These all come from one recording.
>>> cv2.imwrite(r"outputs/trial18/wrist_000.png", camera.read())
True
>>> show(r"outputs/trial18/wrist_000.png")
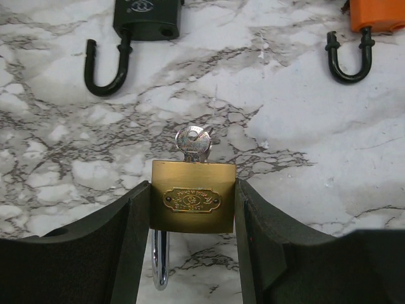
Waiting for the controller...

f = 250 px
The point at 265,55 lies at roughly 203 mm from the camera.
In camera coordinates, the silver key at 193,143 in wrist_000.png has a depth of 154 mm.
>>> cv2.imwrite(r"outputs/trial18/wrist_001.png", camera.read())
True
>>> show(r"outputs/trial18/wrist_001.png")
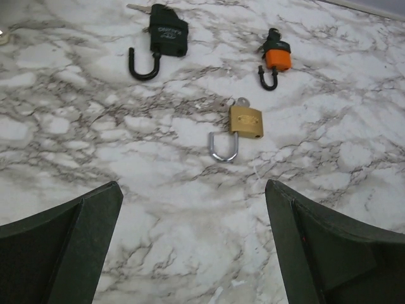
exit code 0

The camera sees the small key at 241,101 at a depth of 367 mm.
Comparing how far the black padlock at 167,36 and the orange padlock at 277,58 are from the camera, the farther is the orange padlock.
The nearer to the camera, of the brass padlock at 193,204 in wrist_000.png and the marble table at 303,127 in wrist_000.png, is the brass padlock.
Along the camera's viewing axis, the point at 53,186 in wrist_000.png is 195 mm out.
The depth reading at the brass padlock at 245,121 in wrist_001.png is 337 mm.
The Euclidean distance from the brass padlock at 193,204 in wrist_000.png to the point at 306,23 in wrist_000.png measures 178 mm.
